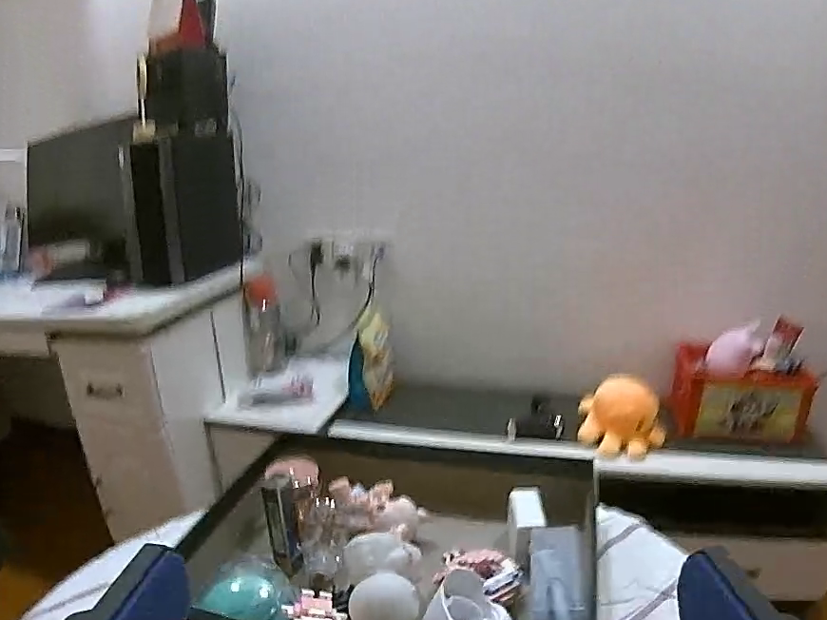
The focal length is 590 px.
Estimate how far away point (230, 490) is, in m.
0.438
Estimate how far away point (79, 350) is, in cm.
114.1
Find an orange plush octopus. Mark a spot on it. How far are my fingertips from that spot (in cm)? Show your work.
Where the fingertips would meet: pixel (434, 547), depth ≈ 12.9 cm
Orange plush octopus: pixel (621, 419), depth ≈ 118.4 cm
Forward = object depth - fingertip depth = 118.4 - 12.9 = 105.5 cm
Right of the fingertips ≈ 40.0 cm
Down from the fingertips ≈ 3.4 cm
Total distance = √(forward² + right² + down²) = √(105.5² + 40.0² + 3.4²) = 112.9 cm
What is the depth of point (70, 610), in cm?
36.2
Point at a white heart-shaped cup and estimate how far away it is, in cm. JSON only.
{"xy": [464, 618], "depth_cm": 33.5}
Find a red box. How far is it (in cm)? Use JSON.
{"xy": [744, 404], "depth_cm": 118.9}
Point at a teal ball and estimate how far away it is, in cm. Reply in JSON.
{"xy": [242, 590], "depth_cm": 36.3}
